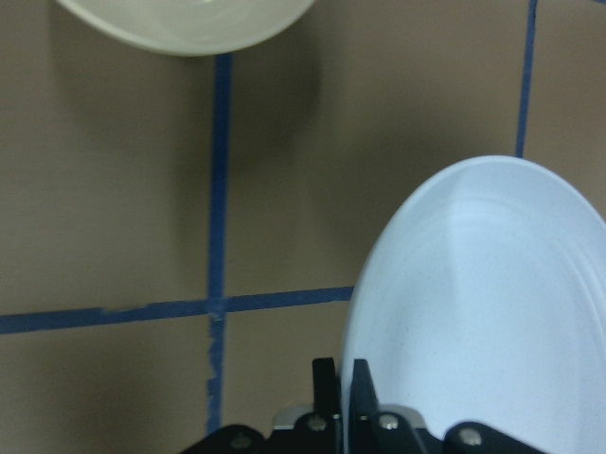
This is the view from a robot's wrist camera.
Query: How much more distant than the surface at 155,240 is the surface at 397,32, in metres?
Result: 0.043m
